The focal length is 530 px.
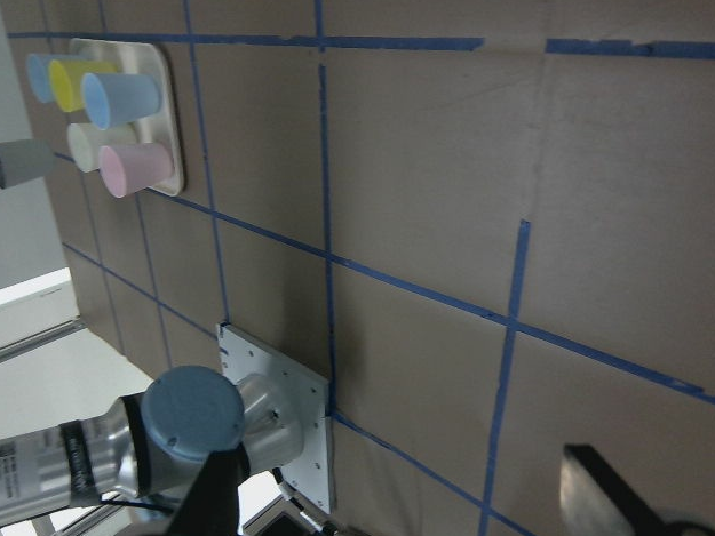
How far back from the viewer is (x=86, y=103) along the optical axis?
2.475 feet

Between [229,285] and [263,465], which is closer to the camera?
[263,465]

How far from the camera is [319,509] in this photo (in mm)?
858

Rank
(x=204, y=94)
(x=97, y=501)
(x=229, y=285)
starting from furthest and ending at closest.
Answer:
(x=229, y=285)
(x=204, y=94)
(x=97, y=501)

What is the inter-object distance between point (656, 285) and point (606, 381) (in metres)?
0.10

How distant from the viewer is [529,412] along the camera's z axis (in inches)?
20.32

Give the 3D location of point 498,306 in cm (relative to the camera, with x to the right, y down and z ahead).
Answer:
(13.2, 3.6, 49.9)

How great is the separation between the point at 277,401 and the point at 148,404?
9.78 inches

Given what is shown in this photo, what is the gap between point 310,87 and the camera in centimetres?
56.5

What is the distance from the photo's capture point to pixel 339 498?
82.4 centimetres

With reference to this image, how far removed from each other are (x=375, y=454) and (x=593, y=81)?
53.2cm

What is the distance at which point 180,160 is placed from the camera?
2.595 ft

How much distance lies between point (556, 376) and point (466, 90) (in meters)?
0.27

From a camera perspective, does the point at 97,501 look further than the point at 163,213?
No

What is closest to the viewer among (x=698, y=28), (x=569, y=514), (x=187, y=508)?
(x=187, y=508)

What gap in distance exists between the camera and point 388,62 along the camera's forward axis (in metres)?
0.49

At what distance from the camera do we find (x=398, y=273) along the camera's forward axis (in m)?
0.57

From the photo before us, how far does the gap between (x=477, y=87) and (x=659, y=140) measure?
145 mm

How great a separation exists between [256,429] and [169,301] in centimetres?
35.2

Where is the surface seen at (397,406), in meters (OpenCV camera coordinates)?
(0.049, 0.169, 0.651)

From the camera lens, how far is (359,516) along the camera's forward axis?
0.80 meters

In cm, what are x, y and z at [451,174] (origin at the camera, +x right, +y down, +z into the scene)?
(8.5, -8.5, 48.3)

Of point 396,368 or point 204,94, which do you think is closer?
point 396,368
